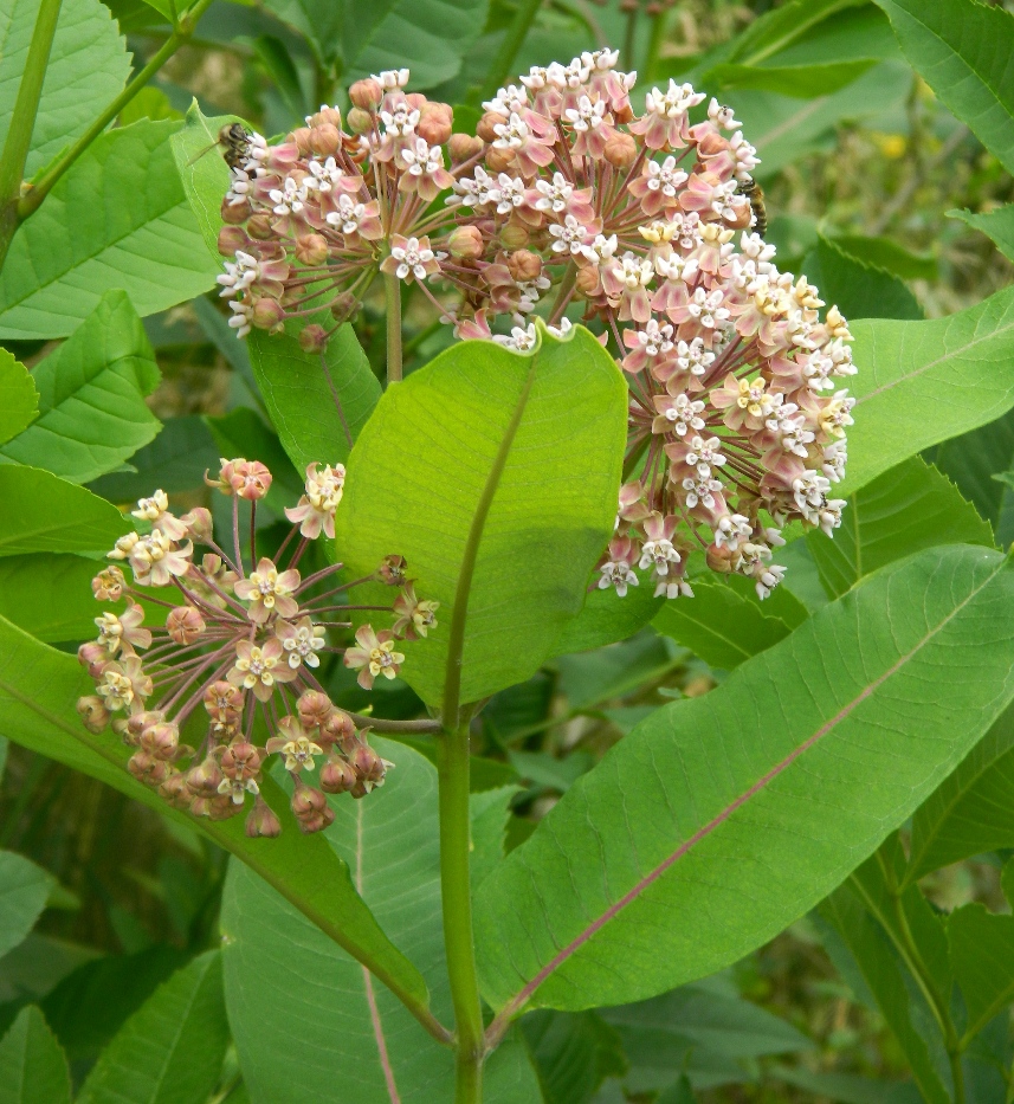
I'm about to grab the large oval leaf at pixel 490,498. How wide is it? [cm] about 4.7 centimetres
